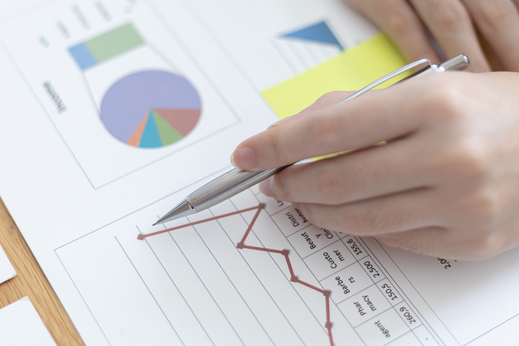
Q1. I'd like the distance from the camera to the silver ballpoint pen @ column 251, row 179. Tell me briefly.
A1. Estimated at 22.5cm.

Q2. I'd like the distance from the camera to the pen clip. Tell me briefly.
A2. Estimated at 24.0cm.

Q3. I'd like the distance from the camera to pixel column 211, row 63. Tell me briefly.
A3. Estimated at 27.8cm.

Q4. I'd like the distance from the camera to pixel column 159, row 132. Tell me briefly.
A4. Estimated at 25.9cm.

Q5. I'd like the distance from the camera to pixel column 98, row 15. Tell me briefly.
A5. Estimated at 28.8cm.

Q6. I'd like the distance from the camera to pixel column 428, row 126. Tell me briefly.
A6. Estimated at 19.9cm.

